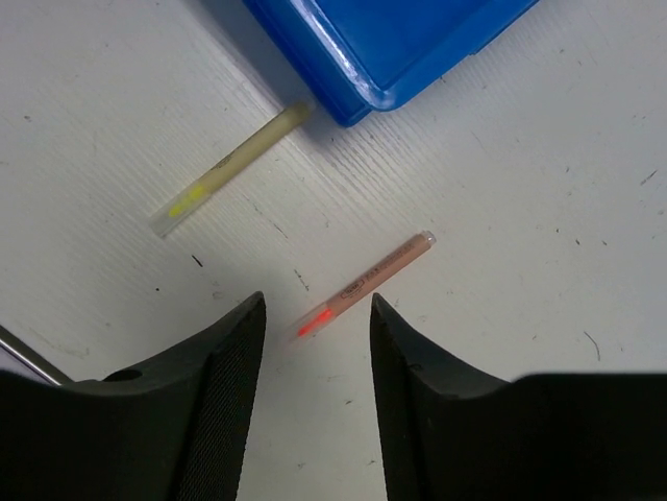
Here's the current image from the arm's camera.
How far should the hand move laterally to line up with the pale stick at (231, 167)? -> Left by 54 millimeters.
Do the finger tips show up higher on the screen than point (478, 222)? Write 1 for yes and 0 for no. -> 0.
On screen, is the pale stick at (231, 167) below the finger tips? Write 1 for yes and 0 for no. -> 0.
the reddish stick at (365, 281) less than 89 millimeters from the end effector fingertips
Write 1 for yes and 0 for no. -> 0
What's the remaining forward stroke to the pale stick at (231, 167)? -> 108 millimeters.
